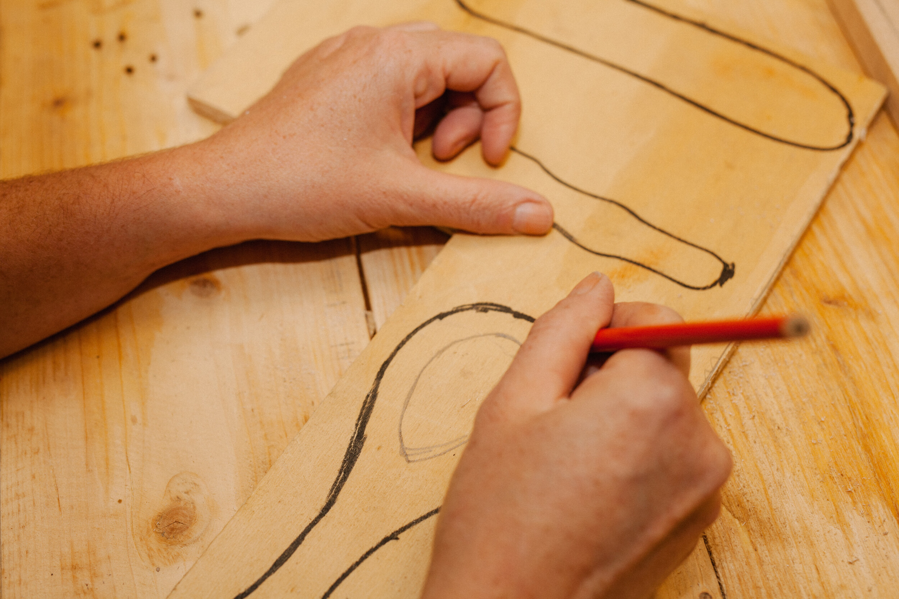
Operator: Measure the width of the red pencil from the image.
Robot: around 8 millimeters
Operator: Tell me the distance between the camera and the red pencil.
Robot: around 279 millimeters
